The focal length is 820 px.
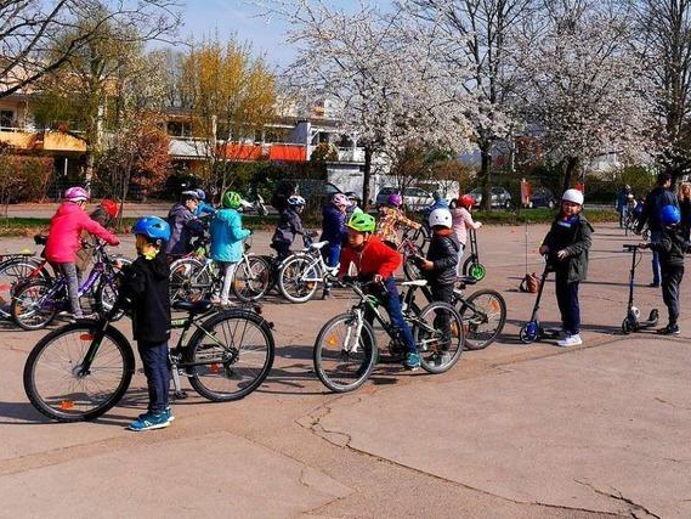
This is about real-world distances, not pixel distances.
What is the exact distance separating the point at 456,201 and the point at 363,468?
969cm

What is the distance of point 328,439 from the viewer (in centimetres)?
601

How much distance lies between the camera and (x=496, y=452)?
5.79m

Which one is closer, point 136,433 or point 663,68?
point 136,433

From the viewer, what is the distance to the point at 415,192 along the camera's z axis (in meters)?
30.6

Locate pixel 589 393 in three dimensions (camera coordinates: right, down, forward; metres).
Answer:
(2.21, 1.21, 7.47)

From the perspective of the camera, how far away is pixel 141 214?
110 ft

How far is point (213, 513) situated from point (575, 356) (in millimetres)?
5526

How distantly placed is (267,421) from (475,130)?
3182 cm

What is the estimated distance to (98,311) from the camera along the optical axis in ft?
31.4

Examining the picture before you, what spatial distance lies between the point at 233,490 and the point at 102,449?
47.5 inches

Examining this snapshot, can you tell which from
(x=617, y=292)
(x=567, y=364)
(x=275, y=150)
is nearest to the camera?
(x=567, y=364)

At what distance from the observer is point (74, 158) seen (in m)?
54.6

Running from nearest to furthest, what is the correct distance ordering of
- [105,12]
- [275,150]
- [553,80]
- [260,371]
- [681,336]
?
[260,371] → [681,336] → [105,12] → [553,80] → [275,150]

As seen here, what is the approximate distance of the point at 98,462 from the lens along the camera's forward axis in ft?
17.5

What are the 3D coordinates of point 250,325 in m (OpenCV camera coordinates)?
(-0.80, 0.55, 6.96)

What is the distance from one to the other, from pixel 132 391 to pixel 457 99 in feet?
93.6

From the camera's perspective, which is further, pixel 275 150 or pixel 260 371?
pixel 275 150

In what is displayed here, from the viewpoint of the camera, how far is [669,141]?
42.0 metres

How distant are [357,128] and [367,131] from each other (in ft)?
1.24

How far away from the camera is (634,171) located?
4699 cm

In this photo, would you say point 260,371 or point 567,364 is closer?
point 260,371

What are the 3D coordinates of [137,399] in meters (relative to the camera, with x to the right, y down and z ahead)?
(-1.74, 1.17, 6.89)
